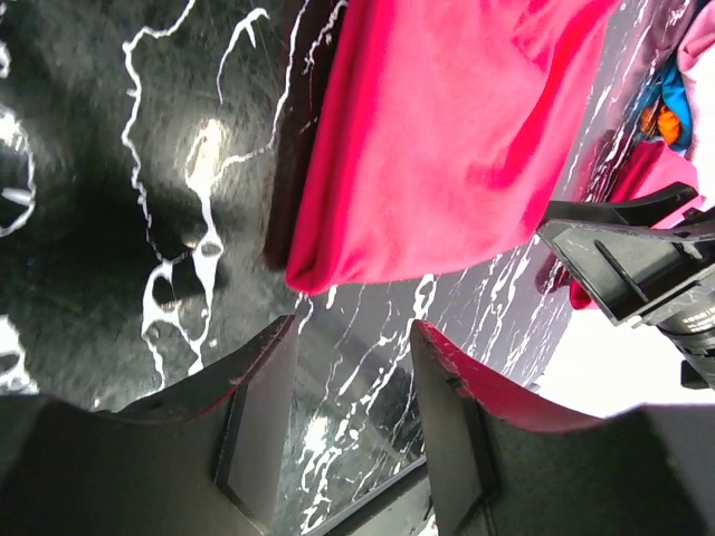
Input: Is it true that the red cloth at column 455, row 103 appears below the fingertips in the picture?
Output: No
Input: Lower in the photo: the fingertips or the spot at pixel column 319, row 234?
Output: The fingertips
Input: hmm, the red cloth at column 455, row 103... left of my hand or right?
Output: Right
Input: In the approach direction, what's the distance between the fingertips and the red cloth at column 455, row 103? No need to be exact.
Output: 4 inches
